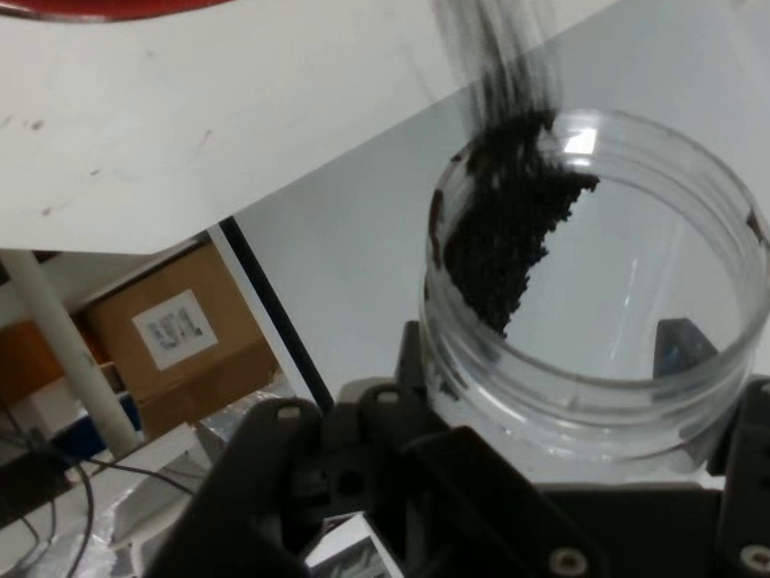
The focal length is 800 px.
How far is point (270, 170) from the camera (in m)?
0.638
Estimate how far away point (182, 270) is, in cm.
121.2
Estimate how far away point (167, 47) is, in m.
0.348
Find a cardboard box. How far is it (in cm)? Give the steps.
Pixel: (175, 339)
Endpoints: (147, 275), (217, 409)
Apparent span = sqrt((217 - 147)^2 + (409 - 275)^2) = 151 px
Physical span: about 22.6 cm
Distance from the camera = focal length * physical span / apparent span = 800 * 22.6 / 151 = 119.7 cm
